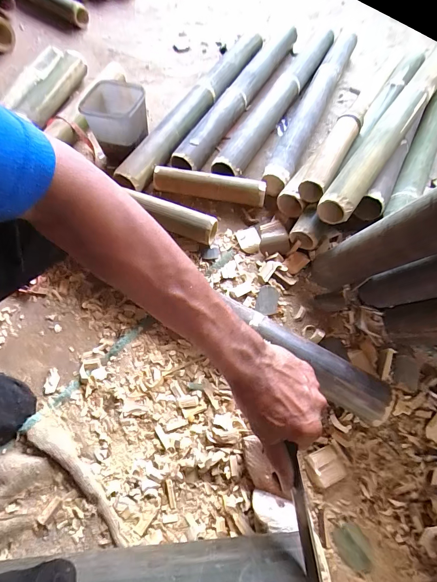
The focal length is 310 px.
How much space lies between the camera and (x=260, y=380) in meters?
0.312

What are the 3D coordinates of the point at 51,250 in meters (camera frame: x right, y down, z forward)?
(-0.204, -0.050, 0.383)

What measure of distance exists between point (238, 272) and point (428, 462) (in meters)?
0.409

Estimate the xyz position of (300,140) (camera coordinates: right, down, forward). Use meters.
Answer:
(0.180, -0.330, 0.687)

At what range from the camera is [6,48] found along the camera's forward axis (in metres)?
0.856

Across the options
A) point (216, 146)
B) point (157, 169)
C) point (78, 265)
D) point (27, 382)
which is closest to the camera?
point (27, 382)

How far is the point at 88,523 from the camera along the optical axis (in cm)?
41.9

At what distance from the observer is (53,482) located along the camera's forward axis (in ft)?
1.453

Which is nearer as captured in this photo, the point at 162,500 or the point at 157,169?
the point at 162,500

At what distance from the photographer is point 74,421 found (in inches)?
18.81

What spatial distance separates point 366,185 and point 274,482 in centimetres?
48.8

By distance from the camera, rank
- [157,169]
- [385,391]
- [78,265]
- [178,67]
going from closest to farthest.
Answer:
[385,391], [78,265], [157,169], [178,67]

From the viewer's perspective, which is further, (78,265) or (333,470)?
(78,265)

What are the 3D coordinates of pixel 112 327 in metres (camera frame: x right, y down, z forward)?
(-0.185, 0.064, 0.546)

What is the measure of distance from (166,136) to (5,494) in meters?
0.691

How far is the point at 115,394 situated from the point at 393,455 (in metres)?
0.425

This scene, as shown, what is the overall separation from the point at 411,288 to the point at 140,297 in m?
0.389

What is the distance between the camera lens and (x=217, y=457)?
44.6 cm

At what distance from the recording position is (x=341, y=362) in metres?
0.459

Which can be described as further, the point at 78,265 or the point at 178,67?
the point at 178,67

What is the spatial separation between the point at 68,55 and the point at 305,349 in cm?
87.3

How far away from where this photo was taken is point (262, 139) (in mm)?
714

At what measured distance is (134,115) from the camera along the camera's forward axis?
1.968ft
